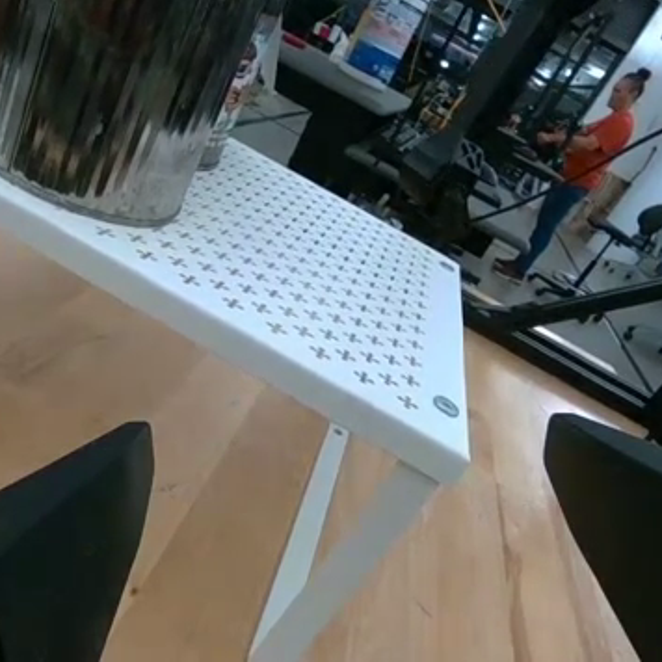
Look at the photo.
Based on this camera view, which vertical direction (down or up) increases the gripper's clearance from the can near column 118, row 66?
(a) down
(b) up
(a) down
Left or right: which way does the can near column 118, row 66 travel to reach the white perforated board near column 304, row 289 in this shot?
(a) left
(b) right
(b) right
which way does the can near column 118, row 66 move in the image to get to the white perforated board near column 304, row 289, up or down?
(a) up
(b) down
(b) down
